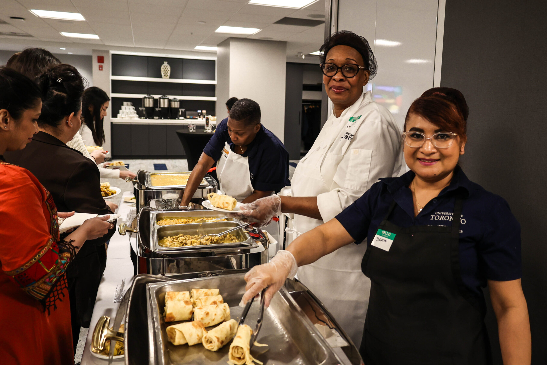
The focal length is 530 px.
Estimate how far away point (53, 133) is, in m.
1.851
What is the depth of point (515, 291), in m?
1.292
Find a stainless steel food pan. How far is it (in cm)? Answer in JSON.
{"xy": [199, 232], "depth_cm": 205.0}
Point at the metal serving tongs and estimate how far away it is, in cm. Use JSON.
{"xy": [259, 317], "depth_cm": 128.6}
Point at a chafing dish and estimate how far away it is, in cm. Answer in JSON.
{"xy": [193, 253], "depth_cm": 174.7}
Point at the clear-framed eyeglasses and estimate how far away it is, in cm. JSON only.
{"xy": [434, 139], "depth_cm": 134.9}
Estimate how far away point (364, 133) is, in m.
1.675
